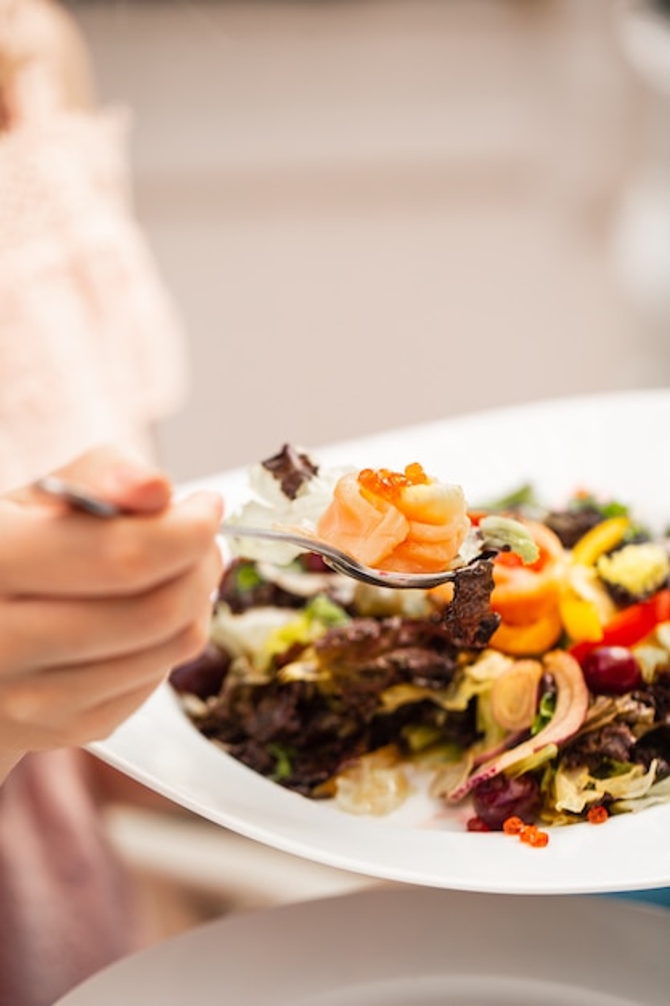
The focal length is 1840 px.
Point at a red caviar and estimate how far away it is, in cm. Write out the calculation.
Position in the image: (391, 481)
Opposite edges: (360, 484), (428, 478)
Size in the image = √((428 − 360)² + (484 − 478)²) = 68 px
Physical size ≈ 2.2 cm
Distance = focal length × physical size ÷ size in the image = 1840 × 2.2 ÷ 68 = 59.5 cm
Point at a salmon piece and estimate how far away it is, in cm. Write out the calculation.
Position in the image: (396, 519)
Opposite edges: (325, 511), (468, 527)
Size in the image = √((468 − 325)² + (527 − 511)²) = 144 px
Physical size ≈ 4.7 cm
Distance = focal length × physical size ÷ size in the image = 1840 × 4.7 ÷ 144 = 60.1 cm
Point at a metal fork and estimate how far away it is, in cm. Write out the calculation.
Position in the image: (270, 534)
Opposite edges: (36, 486), (453, 579)
Size in the image = √((453 − 36)² + (579 − 486)²) = 427 px
Physical size ≈ 13.6 cm
Distance = focal length × physical size ÷ size in the image = 1840 × 13.6 ÷ 427 = 58.6 cm
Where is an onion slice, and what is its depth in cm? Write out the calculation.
Position in the image: (550, 732)
Opposite edges: (455, 802), (582, 674)
Size in the image = √((582 − 455)² + (802 − 674)²) = 180 px
Physical size ≈ 6.8 cm
Distance = focal length × physical size ÷ size in the image = 1840 × 6.8 ÷ 180 = 69.5 cm
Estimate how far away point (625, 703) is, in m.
0.695
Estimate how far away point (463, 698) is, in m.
0.725
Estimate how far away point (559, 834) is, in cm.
65.2
